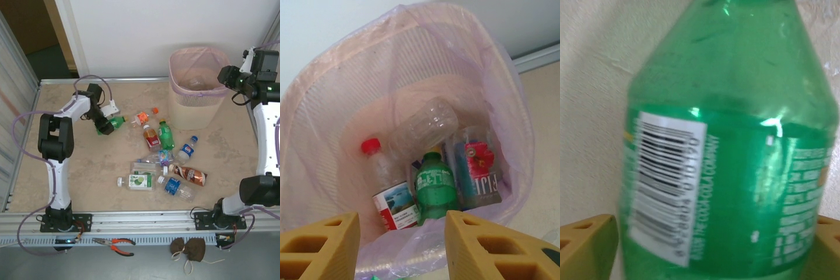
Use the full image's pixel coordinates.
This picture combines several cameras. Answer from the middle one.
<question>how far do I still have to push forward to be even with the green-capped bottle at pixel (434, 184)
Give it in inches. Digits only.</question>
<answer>8.1</answer>
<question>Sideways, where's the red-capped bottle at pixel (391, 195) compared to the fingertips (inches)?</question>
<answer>left by 0.7</answer>
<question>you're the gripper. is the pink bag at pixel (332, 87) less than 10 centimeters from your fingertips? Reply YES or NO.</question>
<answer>NO.</answer>
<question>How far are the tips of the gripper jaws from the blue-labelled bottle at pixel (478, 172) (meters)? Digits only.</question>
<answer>0.253</answer>
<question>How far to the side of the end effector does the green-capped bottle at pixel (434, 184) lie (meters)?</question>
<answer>right by 0.047</answer>
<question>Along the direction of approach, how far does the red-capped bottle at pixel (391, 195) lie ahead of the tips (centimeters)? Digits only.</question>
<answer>20.3</answer>
